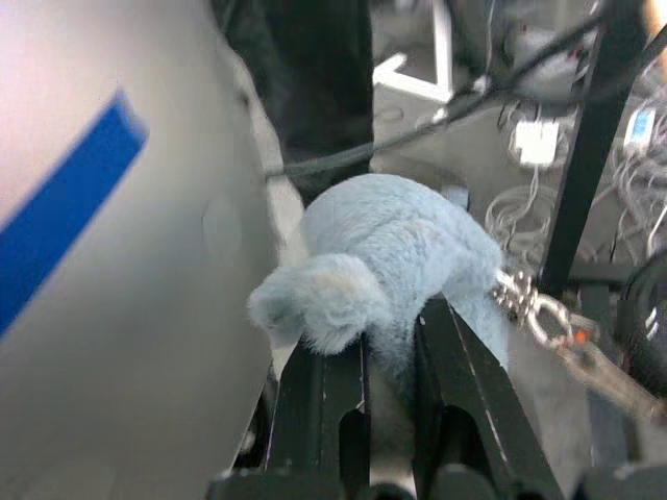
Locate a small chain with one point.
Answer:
(541, 313)

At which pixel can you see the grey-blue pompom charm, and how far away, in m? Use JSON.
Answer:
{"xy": [385, 239], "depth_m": 0.082}

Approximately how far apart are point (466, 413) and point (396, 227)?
0.038 meters

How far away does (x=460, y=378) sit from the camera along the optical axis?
0.218 ft

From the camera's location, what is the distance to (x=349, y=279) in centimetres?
7.2

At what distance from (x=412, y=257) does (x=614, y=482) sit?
4.5 cm

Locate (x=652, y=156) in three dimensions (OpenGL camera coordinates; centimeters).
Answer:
(72.8, 20.9, -91.0)

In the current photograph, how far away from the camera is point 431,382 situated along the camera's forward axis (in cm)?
6.6

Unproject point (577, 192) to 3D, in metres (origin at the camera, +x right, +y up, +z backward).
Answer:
(0.379, 0.087, -0.618)

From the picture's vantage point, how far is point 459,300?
9.5 centimetres

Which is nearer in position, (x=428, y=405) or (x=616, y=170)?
(x=428, y=405)

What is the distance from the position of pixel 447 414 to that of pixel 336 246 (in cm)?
3.9

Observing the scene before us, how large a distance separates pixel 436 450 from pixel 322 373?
23 mm

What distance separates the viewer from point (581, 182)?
1.994ft

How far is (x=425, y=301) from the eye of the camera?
0.081m

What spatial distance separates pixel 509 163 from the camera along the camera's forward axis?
3.311 ft

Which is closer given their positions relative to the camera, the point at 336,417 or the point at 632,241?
the point at 336,417

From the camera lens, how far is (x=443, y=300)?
8.3 cm

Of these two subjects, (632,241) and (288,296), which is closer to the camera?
(288,296)
